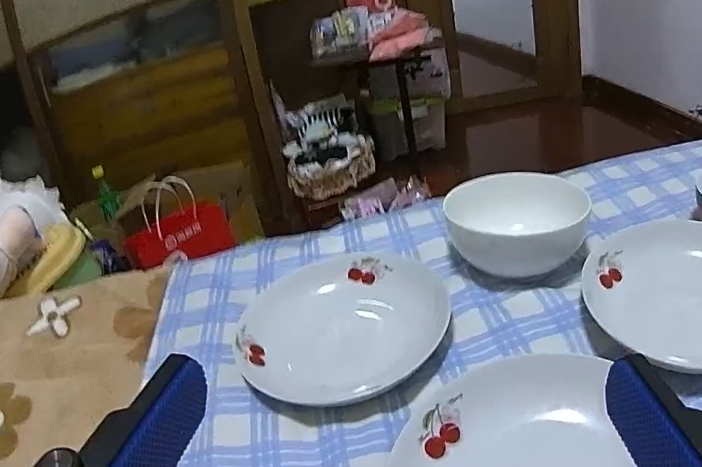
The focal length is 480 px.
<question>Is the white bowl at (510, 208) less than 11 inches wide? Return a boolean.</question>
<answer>True</answer>
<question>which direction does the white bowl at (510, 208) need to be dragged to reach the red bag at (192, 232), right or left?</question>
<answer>left</answer>
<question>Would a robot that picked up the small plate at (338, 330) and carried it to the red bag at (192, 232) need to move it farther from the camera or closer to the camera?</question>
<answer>farther</answer>
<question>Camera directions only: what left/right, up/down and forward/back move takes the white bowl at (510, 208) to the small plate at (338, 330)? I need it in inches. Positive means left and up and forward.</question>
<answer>(+6.5, -4.3, -2.6)</answer>
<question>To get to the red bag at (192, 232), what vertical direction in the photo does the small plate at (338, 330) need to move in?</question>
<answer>up</answer>
